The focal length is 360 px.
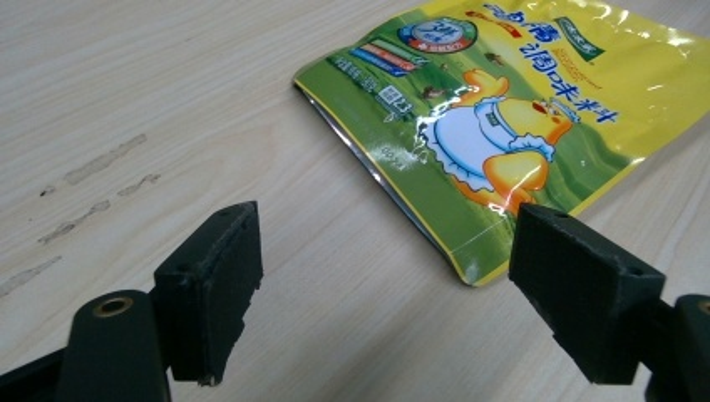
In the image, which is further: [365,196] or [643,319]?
[365,196]

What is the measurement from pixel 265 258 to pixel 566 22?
22.4cm

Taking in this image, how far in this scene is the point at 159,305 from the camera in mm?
65

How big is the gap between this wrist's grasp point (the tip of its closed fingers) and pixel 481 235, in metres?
0.052

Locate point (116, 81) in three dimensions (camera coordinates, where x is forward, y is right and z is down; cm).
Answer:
(20.2, -13.4, -6.7)

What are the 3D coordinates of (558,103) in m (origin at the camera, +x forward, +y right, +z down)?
(0.179, 0.101, -0.049)

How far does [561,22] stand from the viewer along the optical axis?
8.58 inches

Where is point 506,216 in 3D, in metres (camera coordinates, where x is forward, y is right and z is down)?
(0.147, 0.061, 0.006)

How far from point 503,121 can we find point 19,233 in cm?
21.5

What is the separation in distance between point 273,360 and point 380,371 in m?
0.038

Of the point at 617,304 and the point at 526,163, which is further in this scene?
the point at 526,163

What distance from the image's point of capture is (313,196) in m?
0.166

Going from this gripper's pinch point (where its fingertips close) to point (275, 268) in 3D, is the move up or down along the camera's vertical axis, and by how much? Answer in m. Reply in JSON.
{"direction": "down", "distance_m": 0.020}

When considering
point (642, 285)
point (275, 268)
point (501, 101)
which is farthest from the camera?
point (501, 101)

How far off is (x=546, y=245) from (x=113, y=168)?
0.183 m

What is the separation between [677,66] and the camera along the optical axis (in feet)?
0.660

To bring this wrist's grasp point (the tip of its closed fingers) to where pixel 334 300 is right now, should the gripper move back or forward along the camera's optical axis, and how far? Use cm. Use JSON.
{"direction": "forward", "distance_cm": 2.8}

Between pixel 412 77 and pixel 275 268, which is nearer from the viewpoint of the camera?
pixel 275 268

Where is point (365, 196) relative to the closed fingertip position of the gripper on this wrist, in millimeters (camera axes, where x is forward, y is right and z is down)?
(54, -5, -10)

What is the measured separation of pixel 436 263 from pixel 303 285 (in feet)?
0.180

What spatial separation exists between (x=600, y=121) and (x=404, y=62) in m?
0.100

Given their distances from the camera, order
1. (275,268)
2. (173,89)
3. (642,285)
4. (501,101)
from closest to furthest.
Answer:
(642,285) → (275,268) → (501,101) → (173,89)

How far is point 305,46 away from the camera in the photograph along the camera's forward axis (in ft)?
0.731

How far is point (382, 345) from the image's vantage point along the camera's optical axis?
13.3cm

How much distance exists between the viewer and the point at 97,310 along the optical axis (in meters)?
0.061

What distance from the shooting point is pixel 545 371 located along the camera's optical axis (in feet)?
0.426

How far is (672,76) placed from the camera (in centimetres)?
19.8
